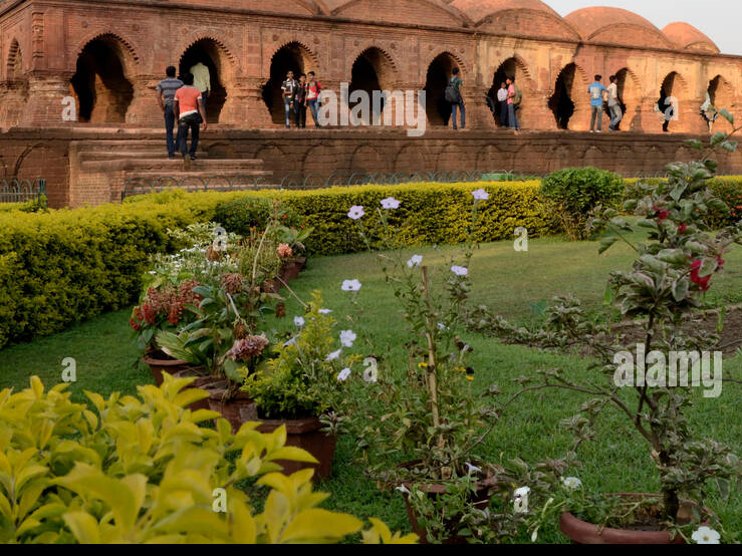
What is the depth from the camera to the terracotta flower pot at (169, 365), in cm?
501.2
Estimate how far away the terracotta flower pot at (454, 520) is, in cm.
293.6
